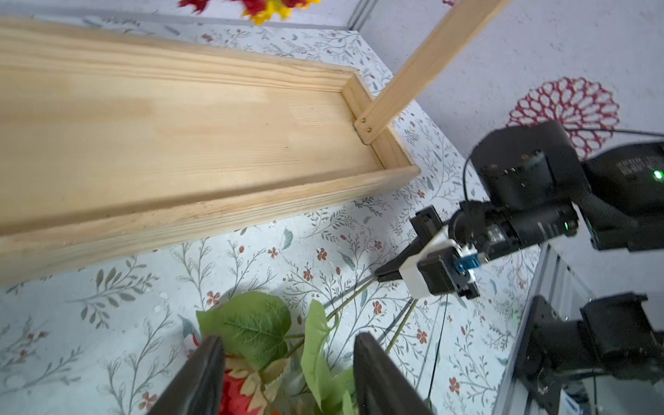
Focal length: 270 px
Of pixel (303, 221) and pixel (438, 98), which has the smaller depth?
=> pixel (303, 221)
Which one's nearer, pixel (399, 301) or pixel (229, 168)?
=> pixel (229, 168)
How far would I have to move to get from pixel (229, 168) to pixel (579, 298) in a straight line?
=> about 29.9 inches
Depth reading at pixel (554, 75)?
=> about 24.1 inches
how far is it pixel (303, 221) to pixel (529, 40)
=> about 24.8 inches
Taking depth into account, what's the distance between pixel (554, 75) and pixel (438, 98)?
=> about 8.8 inches
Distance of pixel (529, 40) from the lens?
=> about 24.2 inches
